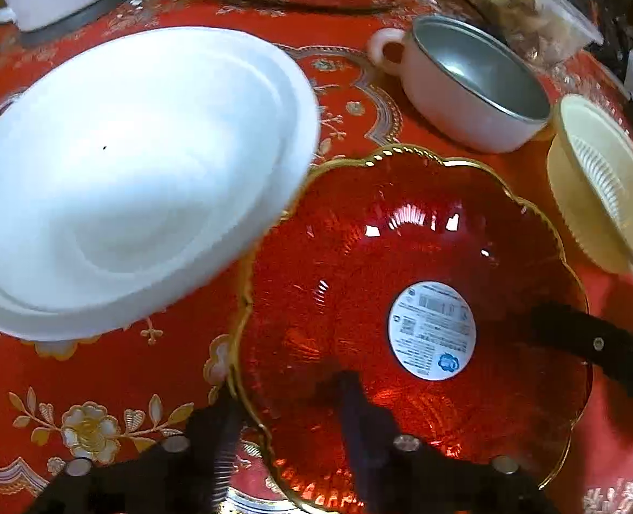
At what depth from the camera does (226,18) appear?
0.211 m

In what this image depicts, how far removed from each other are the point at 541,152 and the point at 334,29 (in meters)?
0.181

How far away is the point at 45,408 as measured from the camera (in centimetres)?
10.1

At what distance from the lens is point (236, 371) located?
0.308 ft

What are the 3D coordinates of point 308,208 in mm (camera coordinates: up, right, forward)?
(18, -3, 126)

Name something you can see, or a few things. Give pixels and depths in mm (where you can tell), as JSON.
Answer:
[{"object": "red glass plate", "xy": [415, 275]}, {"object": "white bowl", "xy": [129, 178], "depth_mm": 137}]

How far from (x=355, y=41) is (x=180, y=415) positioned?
261mm

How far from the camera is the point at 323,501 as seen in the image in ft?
0.269

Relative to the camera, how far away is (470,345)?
0.134 m

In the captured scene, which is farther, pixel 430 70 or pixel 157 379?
pixel 430 70

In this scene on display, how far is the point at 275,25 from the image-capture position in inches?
8.32

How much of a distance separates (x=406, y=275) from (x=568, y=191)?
0.147 meters

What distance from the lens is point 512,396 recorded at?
0.404 ft

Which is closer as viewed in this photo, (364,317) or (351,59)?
(364,317)

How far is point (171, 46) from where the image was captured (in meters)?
0.122

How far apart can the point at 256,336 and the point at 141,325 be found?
55 mm

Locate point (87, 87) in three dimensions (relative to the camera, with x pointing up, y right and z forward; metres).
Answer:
(0.087, -0.108, 0.119)

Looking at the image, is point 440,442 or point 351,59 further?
point 351,59
